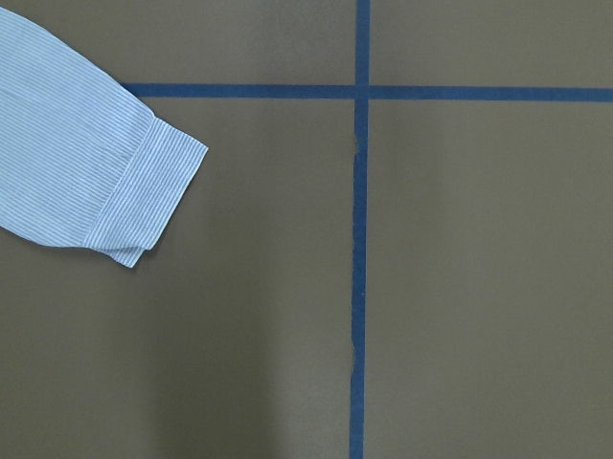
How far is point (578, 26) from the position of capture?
321mm

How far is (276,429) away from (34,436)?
0.176m

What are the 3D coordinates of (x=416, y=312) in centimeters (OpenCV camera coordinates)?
(7.9, 6.1, 32.1)

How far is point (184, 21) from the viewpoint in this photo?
0.323m

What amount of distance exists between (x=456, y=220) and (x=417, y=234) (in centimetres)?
3.0

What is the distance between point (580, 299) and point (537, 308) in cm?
3.2

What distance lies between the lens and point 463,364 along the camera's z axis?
320 mm

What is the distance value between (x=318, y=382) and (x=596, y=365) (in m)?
0.202

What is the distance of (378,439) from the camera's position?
32.0 centimetres

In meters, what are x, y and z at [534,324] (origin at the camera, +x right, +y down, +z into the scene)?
(0.164, 0.070, 0.320)

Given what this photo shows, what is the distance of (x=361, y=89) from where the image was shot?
322 mm

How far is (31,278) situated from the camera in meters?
0.323

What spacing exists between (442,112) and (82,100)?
0.858 feet

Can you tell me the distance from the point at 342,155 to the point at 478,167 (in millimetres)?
99

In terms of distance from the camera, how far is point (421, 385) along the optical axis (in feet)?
1.051

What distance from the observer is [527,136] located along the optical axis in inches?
12.64

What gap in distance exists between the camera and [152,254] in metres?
0.323

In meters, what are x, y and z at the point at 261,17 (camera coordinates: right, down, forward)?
(-0.034, -0.153, 0.322)
